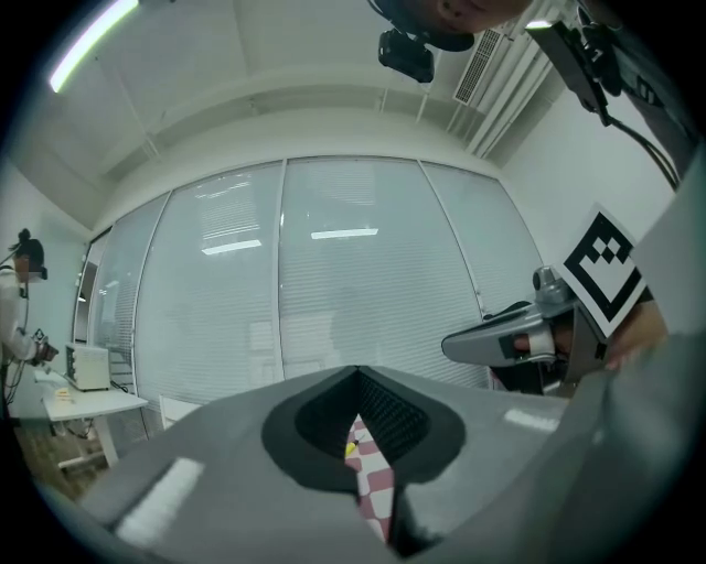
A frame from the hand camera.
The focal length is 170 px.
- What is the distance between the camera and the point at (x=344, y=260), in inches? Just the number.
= 31.9
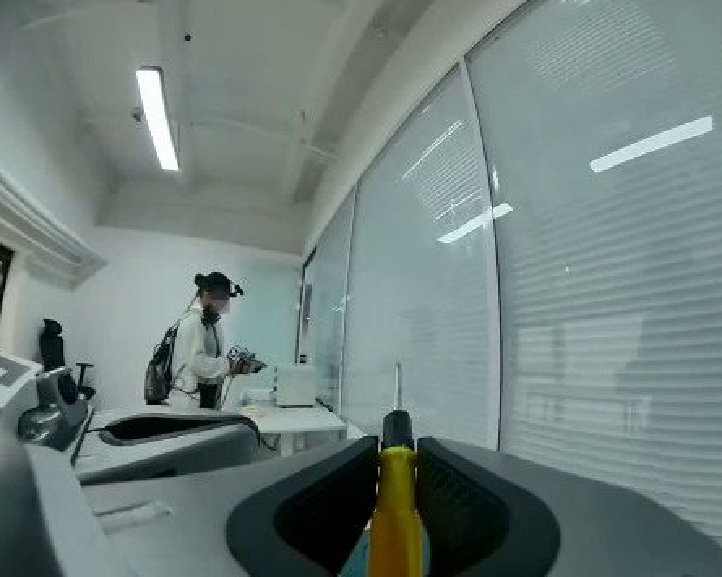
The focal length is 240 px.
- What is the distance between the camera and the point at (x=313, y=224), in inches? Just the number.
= 118.9
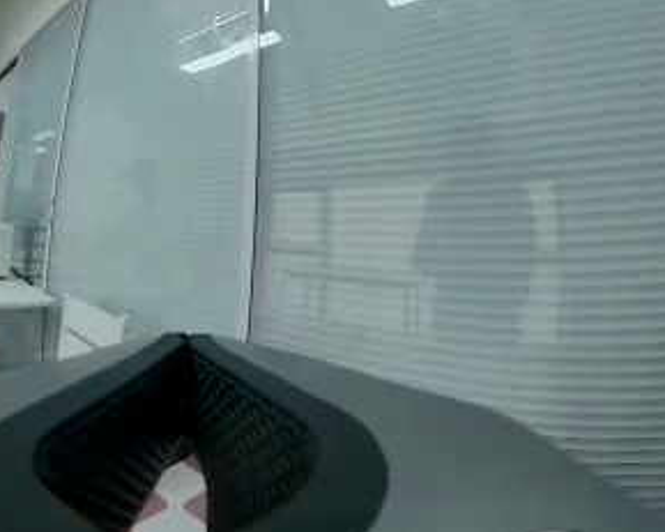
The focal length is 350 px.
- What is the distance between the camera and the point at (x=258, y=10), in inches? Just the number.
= 28.3
